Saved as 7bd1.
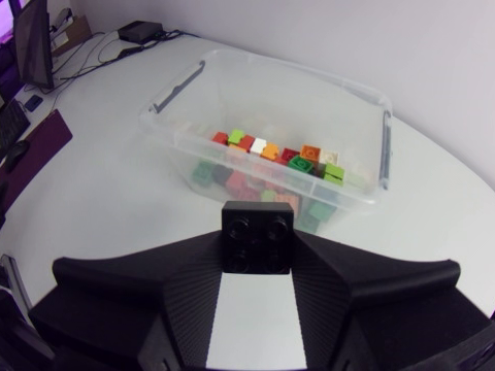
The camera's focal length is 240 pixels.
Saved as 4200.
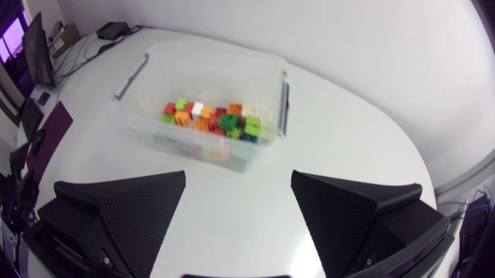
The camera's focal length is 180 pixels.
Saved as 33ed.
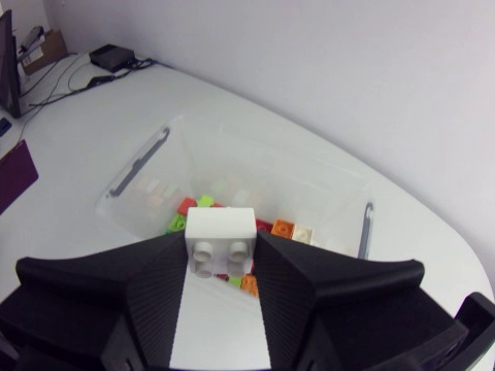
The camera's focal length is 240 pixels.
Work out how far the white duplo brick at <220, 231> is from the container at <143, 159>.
About 21.1 cm.
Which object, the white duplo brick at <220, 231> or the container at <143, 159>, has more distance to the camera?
The container.
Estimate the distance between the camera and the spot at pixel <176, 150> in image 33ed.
About 32.3 cm.
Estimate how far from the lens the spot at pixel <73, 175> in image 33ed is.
About 43.3 cm.
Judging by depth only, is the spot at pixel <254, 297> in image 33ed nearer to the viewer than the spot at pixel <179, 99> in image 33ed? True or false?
True.
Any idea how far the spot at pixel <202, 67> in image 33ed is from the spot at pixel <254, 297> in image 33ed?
About 68.0 cm.
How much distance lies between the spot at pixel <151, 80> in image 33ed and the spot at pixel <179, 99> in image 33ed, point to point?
About 17.6 cm.
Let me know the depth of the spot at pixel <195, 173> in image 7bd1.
About 32.1 cm.
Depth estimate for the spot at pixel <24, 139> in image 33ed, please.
About 48.7 cm.
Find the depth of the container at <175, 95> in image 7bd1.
About 29.0 cm.
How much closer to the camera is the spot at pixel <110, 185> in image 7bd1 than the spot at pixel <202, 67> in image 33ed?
24.9 cm.
